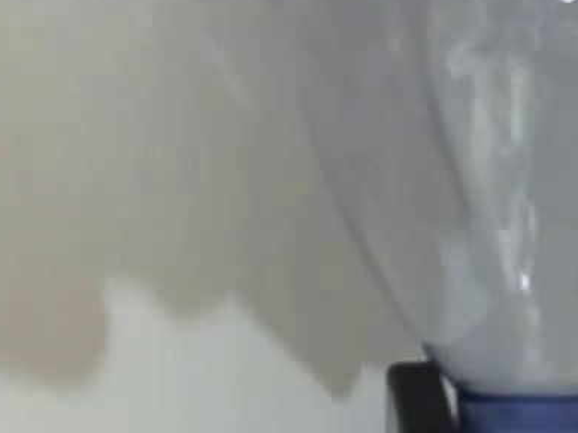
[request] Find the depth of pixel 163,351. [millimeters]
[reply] The camera sees pixel 163,351 at a depth of 187 mm.
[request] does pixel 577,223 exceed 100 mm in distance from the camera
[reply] yep
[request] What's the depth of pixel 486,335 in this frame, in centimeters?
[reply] In this image, the depth of pixel 486,335 is roughly 15.9 cm.
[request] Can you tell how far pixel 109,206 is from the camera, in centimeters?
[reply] The camera is separated from pixel 109,206 by 19.5 cm.
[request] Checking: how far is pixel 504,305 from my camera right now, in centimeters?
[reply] In camera coordinates, pixel 504,305 has a depth of 15.8 cm.
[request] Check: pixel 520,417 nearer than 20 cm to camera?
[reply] yep
